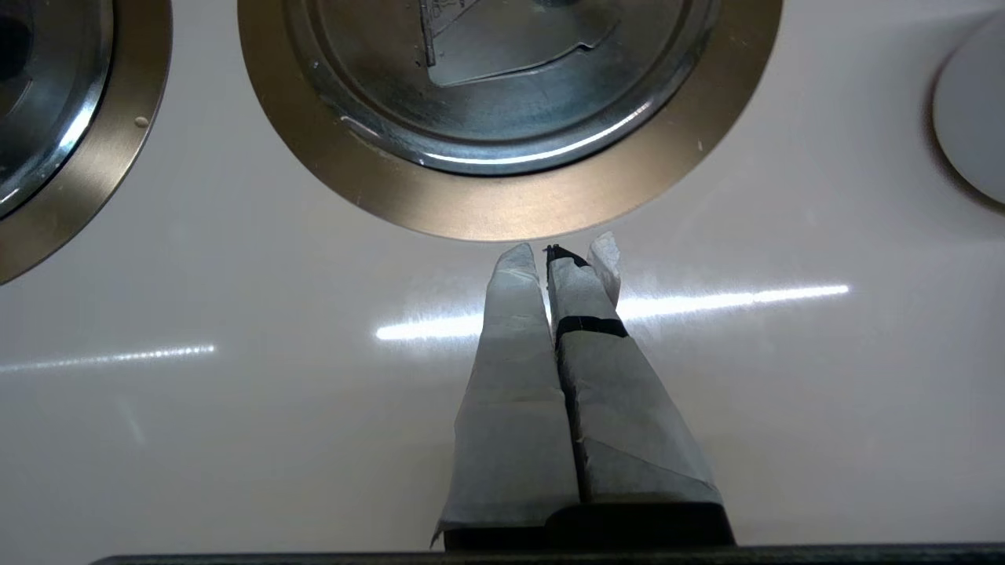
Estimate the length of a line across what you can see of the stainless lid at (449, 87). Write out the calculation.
True size ≈ 19.2 cm
Endpoints: (315, 87), (677, 87)
Apparent size = 677 − 315 = 362 px
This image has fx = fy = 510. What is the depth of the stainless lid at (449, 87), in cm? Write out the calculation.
Distance = focal length × true size ÷ apparent size = 510 × 19.2 ÷ 362 = 27.0 cm
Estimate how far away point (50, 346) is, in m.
0.262
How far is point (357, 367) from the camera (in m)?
0.254
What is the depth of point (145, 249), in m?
0.265
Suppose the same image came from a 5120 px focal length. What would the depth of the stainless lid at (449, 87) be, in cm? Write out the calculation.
Distance = focal length × true size ÷ apparent size = 5120 × 19.2 ÷ 362 = 271.6 cm
